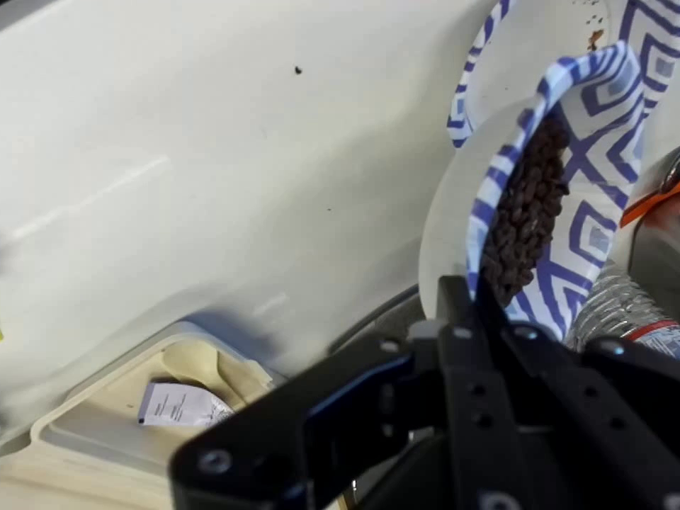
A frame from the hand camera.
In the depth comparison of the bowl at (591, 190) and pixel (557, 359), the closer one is pixel (557, 359).
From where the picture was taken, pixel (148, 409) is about forty-one centimetres away.
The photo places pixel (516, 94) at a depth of thirty-one centimetres.
